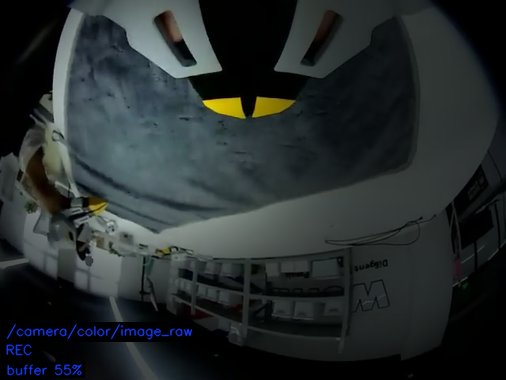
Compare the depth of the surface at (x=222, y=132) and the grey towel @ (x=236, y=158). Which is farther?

grey towel @ (x=236, y=158)

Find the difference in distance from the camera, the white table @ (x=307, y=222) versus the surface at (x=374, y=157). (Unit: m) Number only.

0.225

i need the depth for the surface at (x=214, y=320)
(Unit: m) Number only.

3.122

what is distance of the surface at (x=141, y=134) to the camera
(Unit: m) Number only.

0.139

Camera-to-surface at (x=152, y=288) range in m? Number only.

1.463

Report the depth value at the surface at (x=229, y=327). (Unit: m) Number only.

2.218

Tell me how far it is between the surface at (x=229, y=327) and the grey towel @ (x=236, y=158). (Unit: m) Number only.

3.230

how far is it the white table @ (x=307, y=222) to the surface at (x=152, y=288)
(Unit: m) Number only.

1.986

